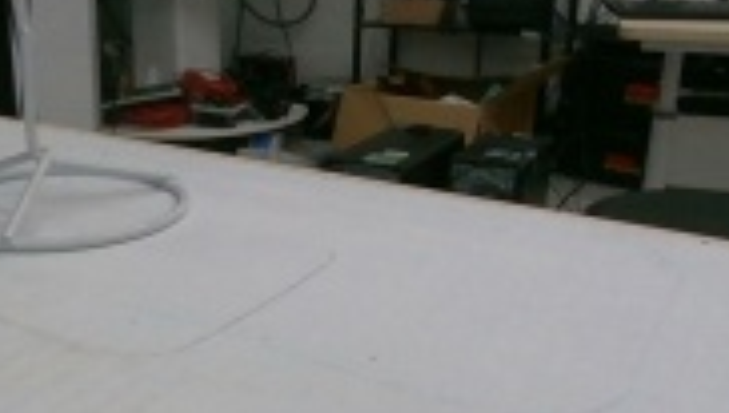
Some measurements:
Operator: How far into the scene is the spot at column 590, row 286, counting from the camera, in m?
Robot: 0.365m
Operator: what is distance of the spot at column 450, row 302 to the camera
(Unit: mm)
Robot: 343mm
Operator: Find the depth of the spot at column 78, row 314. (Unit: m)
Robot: 0.314m
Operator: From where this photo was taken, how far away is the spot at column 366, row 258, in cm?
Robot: 38.3cm
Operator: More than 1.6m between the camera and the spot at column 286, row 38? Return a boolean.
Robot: true
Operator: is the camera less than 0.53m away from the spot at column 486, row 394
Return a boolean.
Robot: true
